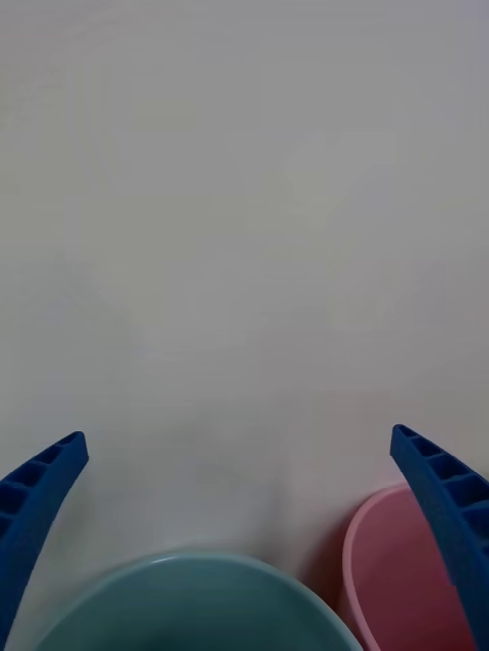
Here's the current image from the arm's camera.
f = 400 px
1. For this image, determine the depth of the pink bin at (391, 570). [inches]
11.5 in
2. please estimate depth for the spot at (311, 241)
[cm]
19.0 cm
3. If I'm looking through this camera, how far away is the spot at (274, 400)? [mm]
214 mm
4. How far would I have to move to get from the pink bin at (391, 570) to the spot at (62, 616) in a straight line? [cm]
22.4 cm
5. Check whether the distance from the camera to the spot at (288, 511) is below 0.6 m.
yes
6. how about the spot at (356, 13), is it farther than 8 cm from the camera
yes
